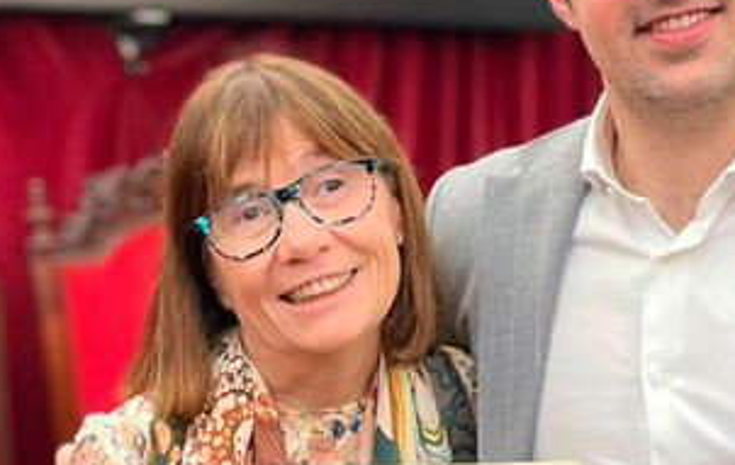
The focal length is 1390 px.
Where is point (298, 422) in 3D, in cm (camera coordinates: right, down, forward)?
(-7, 18, 135)

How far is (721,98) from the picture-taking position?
128 centimetres

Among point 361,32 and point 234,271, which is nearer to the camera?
point 234,271

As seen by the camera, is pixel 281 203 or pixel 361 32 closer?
pixel 281 203

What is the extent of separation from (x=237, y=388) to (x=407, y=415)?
0.55ft

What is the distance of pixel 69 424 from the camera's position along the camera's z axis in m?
3.22

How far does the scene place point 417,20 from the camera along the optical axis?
13.0 ft

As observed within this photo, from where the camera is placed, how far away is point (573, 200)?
1423mm

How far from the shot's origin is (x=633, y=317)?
1352 mm

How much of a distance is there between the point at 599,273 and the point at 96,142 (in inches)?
99.1

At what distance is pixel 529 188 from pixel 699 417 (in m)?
0.32

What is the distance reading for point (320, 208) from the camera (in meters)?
1.30

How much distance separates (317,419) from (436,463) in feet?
0.42

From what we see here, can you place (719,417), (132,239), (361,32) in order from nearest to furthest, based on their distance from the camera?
(719,417) → (132,239) → (361,32)

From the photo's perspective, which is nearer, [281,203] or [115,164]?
[281,203]

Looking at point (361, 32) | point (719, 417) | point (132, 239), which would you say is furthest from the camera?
point (361, 32)

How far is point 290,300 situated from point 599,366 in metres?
0.31

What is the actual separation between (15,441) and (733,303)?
2.59m

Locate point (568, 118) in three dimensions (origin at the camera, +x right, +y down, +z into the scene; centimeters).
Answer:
(65, -37, 445)

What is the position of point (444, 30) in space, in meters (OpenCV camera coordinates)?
(0.23, -0.60, 4.14)

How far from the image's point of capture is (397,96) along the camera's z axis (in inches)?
163

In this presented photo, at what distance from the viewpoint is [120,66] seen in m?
3.73

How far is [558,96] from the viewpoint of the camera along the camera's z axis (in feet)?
14.5
